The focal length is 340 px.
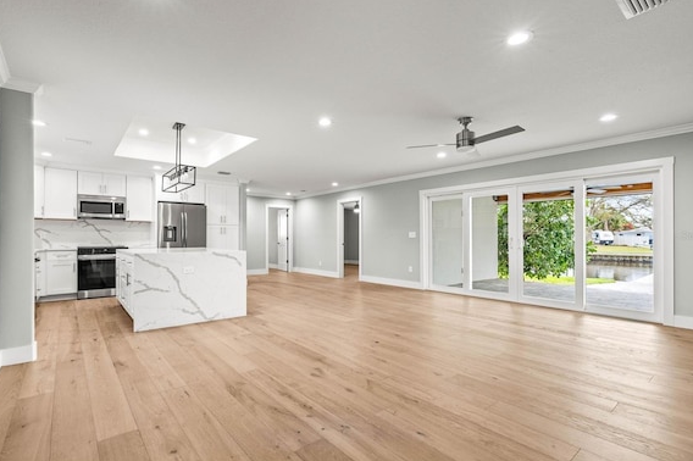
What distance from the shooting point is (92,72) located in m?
2.78

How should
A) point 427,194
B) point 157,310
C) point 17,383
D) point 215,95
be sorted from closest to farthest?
point 17,383 < point 215,95 < point 157,310 < point 427,194

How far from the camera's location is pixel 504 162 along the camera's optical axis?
19.7 ft

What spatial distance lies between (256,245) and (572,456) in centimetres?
918

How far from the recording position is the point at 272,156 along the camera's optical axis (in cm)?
577

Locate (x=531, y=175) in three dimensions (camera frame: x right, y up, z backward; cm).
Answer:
(300, 90, -570)

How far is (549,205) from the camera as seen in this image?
5581mm

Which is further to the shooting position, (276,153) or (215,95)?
(276,153)

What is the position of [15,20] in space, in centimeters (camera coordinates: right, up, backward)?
(-209, 133, -209)

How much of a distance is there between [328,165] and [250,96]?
3.23m

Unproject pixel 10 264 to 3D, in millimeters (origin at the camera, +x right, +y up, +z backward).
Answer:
(-2878, -287, -2810)

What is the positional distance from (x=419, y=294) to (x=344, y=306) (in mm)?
1907

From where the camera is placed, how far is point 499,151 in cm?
558

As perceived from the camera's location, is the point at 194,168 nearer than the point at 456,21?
No

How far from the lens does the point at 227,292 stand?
4.47m

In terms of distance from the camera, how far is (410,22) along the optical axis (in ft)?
7.22

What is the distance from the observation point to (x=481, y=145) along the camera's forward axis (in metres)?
5.30

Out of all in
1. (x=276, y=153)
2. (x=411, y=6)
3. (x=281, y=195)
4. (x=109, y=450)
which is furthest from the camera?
(x=281, y=195)

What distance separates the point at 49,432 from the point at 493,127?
4.93 metres

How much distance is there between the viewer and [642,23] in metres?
2.26

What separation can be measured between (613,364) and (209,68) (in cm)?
423

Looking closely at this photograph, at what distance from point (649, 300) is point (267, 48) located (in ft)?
18.6

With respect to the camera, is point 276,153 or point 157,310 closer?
point 157,310
